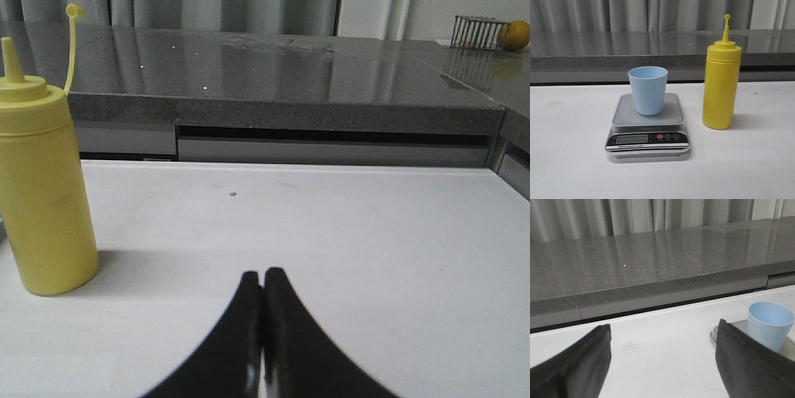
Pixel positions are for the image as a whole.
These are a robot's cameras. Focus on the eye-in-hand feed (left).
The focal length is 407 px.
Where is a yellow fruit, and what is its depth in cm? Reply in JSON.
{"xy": [515, 35], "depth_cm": 96.1}
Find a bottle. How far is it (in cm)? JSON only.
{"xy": [46, 183], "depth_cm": 30.0}
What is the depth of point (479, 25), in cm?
97.4
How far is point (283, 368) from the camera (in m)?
0.070
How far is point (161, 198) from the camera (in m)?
0.497
